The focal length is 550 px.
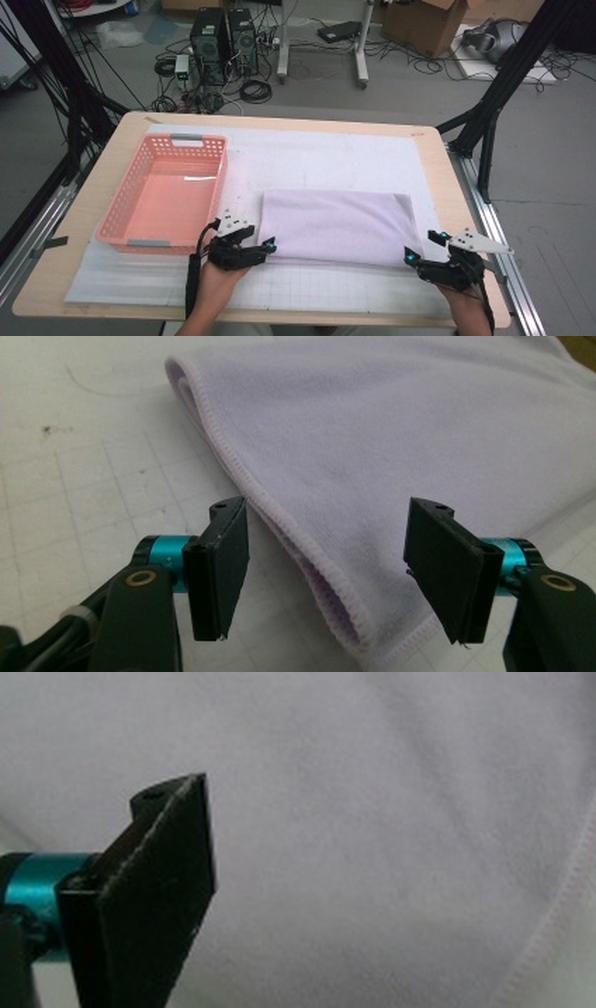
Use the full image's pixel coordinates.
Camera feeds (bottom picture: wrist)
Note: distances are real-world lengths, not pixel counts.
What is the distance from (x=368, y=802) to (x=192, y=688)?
9.7cm

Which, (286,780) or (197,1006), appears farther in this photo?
(286,780)

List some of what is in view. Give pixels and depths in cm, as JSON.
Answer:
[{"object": "towel", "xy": [296, 736], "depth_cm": 20.8}]

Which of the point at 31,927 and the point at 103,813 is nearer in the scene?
the point at 31,927

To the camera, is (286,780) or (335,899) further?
(286,780)

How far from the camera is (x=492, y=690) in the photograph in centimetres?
20.9

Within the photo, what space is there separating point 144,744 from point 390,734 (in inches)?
3.72

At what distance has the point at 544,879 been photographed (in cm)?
15.9

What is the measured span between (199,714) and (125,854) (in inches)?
6.02

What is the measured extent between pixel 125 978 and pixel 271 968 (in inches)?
3.24

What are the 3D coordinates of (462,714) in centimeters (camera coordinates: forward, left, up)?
(20.5, -6.3, 4.8)

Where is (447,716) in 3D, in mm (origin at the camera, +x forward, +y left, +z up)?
(205, -57, 47)

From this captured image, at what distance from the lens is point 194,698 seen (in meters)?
0.229

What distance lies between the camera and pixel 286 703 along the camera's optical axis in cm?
22.0

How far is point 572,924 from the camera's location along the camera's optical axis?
15.1 centimetres

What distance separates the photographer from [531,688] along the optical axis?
0.207 metres

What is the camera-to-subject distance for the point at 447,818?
177 millimetres

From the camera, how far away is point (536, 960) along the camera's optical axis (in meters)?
0.146
